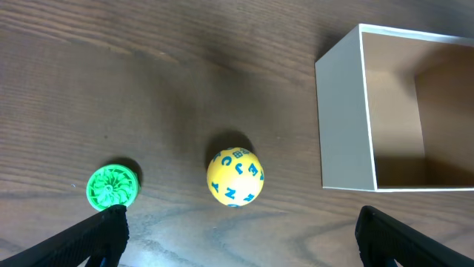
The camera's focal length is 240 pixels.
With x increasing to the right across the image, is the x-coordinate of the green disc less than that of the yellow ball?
yes

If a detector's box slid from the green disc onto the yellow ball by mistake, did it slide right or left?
right

